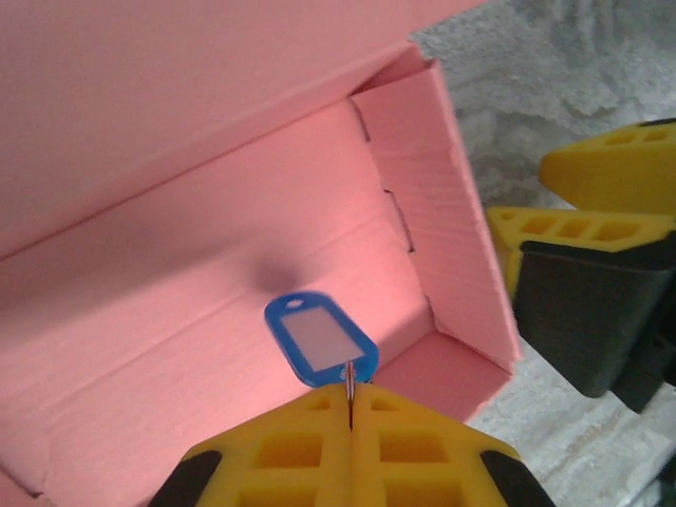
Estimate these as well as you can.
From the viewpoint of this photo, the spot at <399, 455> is 7.1 centimeters away.
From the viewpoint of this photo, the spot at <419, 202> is 13.9 centimeters away.
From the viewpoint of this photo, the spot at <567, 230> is 12.9 centimeters away.
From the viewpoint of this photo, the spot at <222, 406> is 14.1 centimeters away.
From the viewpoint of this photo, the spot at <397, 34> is 10.1 centimeters away.
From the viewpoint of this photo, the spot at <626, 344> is 11.5 centimeters away.
